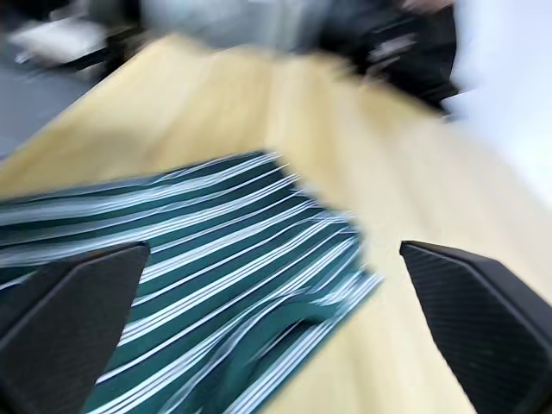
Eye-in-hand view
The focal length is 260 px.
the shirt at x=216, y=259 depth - 0.23m
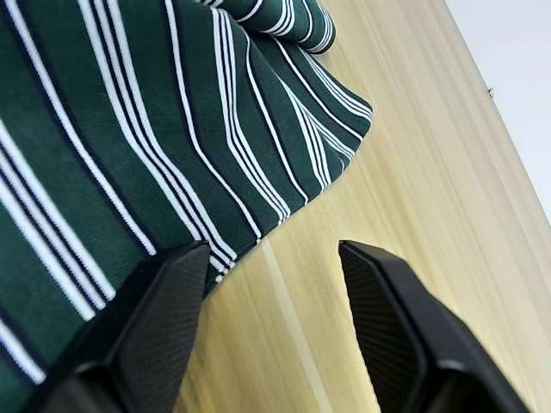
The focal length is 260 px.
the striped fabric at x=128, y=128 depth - 0.10m
